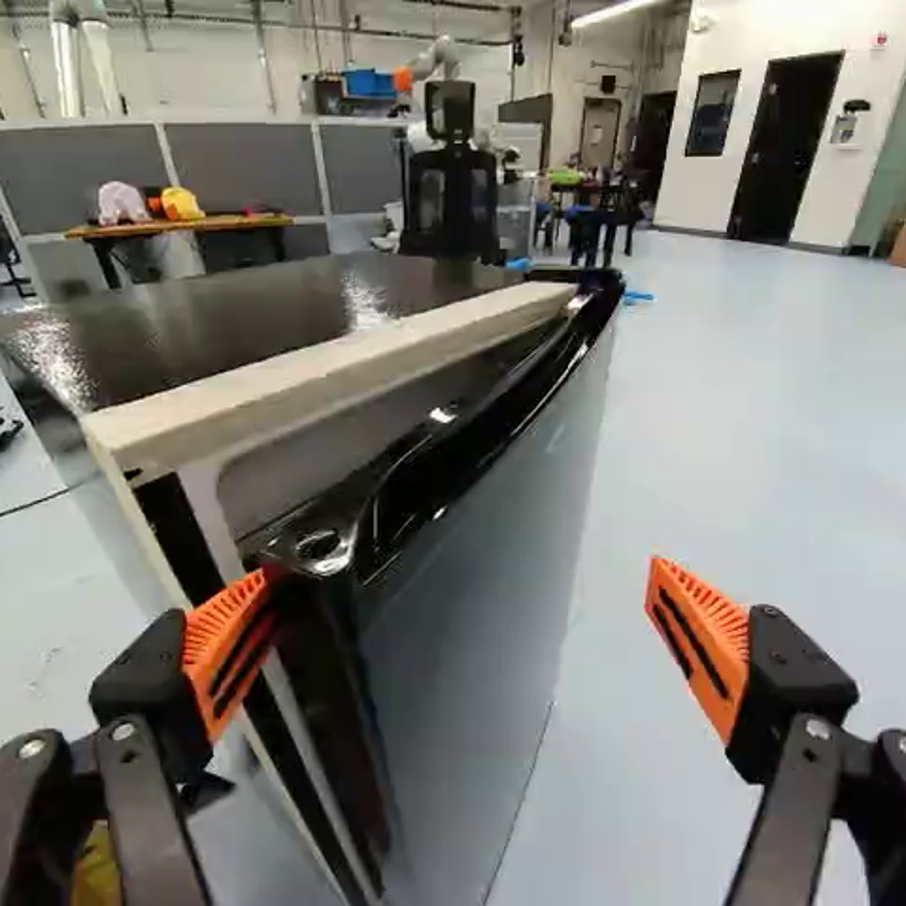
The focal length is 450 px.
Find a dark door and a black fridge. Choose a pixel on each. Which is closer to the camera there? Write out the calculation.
Dark door: pixel (782, 148), depth ≈ 534.4 cm
Black fridge: pixel (270, 331), depth ≈ 30.3 cm
Compare the depths: 30.3 < 534.4
Closer to the camera: black fridge
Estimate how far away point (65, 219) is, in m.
2.290
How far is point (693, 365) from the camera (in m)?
2.390
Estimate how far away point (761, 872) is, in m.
0.077
